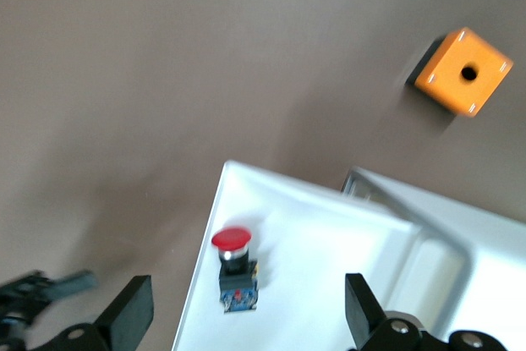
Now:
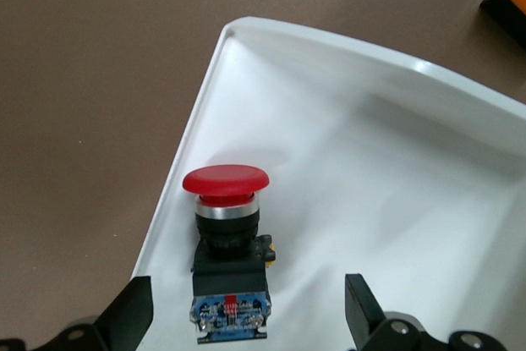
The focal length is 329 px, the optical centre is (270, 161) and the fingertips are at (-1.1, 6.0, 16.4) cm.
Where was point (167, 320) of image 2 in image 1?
[209, 302]
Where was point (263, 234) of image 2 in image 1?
[252, 259]
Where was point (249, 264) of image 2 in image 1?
[245, 275]
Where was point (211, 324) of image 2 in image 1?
[230, 303]
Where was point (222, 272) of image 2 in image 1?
[234, 281]
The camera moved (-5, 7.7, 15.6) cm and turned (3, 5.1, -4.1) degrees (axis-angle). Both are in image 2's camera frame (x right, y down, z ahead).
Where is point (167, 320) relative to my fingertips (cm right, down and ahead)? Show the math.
Match in image 1: (209, 302)
Lens distortion: small
With the camera's turn undone = (209, 302) rotated by (-3, -5.1, 4.1) degrees = (165, 320)
Shift in x = 165 − 167 = -2 px, too small to triangulate
Estimated depth ≈ 17.9 cm
Right of the camera ≈ -5.7 cm
Down from the camera ≈ 8.8 cm
From the fingertips = (right, down, depth) − fingertips = (-5.7, 8.8, 17.9) − (-1.1, 6.0, 16.4) = (-4.6, 2.8, 1.5) cm
Is that point where the fingertips would close? no
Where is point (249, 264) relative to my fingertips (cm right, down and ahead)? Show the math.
Match in image 1: (245, 275)
Lens distortion: small
With the camera's turn undone = (245, 275) rotated by (-3, -5.1, 4.1) degrees = (205, 293)
Shift in x = 205 − 249 = -44 px
Pixels from centre = 205 − 270 = -65 px
Depth = (focal length × move right − pixels from centre × move ahead) / shift = (329 × (-5) − (-65) × 15.6) / (-44) = (-1645 − (-1014)) / (-44) = -631 / (-44) = 14.3 cm
Right of the camera = (x − centre x) × depth / focal length = (249 − 270) × 14.3 / 329 = -0.9 cm
Down from the camera = (y − centre y) × depth / focal length = (264 − 161) × 14.3 / 329 = 4.5 cm
From the fingertips = (right, down, depth) − fingertips = (-0.9, 4.5, 14.3) − (-1.1, 6.0, 16.4) = (0.2, -1.5, -2.1) cm
Is that point where the fingertips would close? maybe
